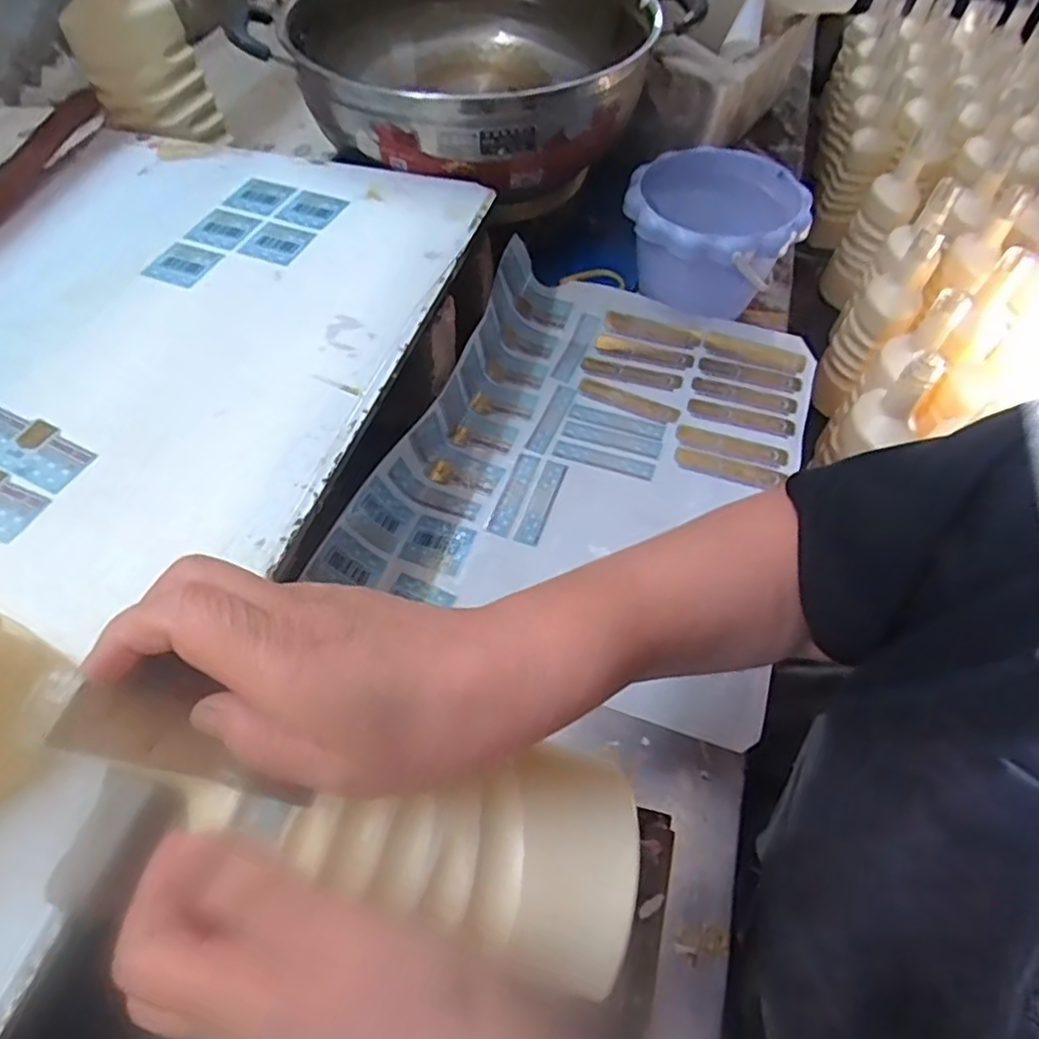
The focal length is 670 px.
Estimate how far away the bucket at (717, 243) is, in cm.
64.1
